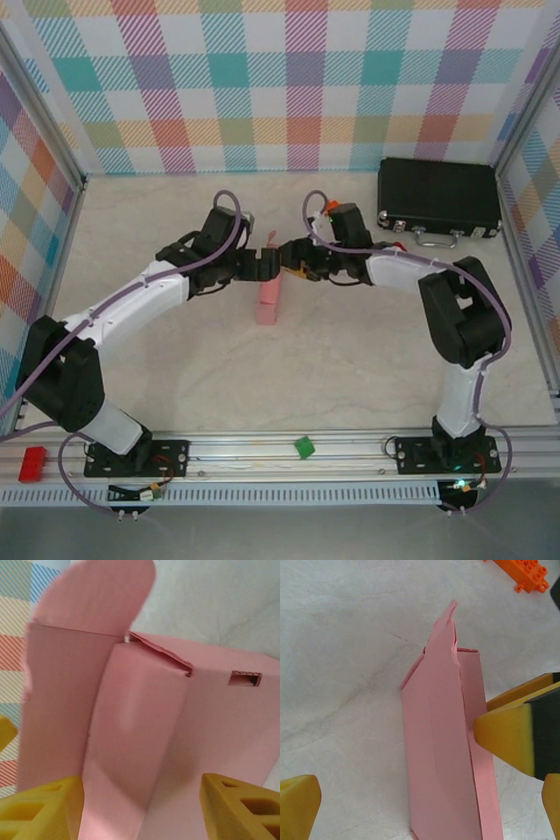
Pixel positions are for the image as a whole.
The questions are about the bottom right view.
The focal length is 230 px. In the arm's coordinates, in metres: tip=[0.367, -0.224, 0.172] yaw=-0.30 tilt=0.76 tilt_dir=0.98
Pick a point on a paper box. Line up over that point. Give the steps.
Paper box: at (444, 752)
Going straight down, the gripper lands at: (390, 772)
Offset right in the picture ≈ 0.019 m
Offset up in the picture ≈ 0.015 m
Picture right, in the arm's axes = (cos(yaw), sin(yaw)) = (cos(-0.30), sin(-0.30)) = (0.955, -0.296)
Picture up, in the arm's axes = (-sin(yaw), cos(yaw)) = (0.296, 0.955)
Move = offset right × picture right + offset up × picture up = 0.019 × (0.955, -0.296) + 0.015 × (0.296, 0.955) = (0.023, 0.009) m
New position = tip + move = (0.367, -0.224) + (0.023, 0.009) = (0.390, -0.215) m
Length of the move = √(0.023² + 0.009²) = 0.025 m
Lined up before moving (within 0.02 m)? 0.025 ≥ 0.02, so no
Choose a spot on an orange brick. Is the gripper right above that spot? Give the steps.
Orange brick: at (524, 573)
Going straight down, the gripper lands at: (390, 772)
Offset right in the picture ≈ 0.167 m
Offset up in the picture ≈ 0.257 m
Picture right, in the arm's axes = (cos(yaw), sin(yaw)) = (cos(-0.30), sin(-0.30)) = (0.955, -0.296)
Picture up, in the arm's axes = (-sin(yaw), cos(yaw)) = (0.296, 0.955)
Move = offset right × picture right + offset up × picture up = 0.167 × (0.955, -0.296) + 0.257 × (0.296, 0.955) = (0.236, 0.196) m
New position = tip + move = (0.367, -0.224) + (0.236, 0.196) = (0.603, -0.028) m
Length of the move = √(0.236² + 0.196²) = 0.307 m
Lined up (within 0.02 m)? 0.307 ≥ 0.02, so no
